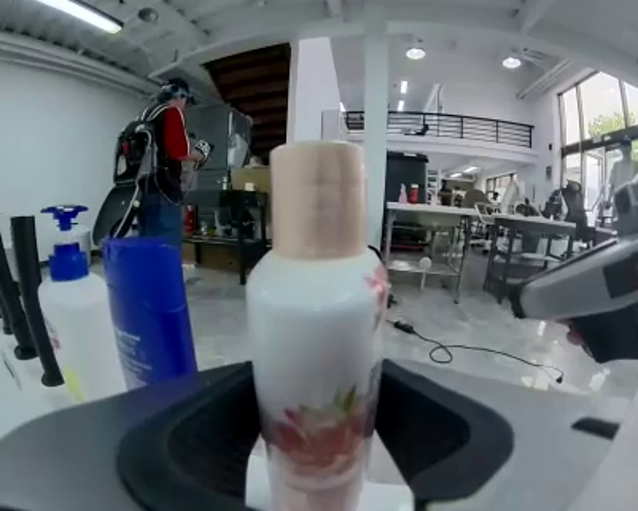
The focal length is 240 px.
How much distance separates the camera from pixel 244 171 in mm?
2436

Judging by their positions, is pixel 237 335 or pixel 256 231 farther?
pixel 256 231

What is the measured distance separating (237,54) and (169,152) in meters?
2.41

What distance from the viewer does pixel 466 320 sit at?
157.8 centimetres

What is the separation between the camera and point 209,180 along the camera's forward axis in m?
2.83

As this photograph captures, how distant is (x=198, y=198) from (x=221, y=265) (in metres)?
0.85

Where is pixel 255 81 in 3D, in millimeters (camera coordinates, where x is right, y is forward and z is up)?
(-954, 3047, 2587)

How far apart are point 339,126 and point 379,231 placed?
2.27 metres

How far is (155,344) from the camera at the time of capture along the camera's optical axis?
103mm

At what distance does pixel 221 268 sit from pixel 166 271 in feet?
8.71

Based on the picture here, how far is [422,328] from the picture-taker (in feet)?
4.88

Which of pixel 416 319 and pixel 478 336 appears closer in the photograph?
pixel 478 336

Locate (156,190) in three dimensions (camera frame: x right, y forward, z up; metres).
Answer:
(-1.027, 1.324, 0.409)

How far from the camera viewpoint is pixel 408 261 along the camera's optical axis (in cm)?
226.2

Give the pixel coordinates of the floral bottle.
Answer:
[317, 323]

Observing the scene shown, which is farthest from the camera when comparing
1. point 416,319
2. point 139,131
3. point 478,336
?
point 416,319

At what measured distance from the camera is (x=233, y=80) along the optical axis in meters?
2.95

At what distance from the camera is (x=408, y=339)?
1.36m
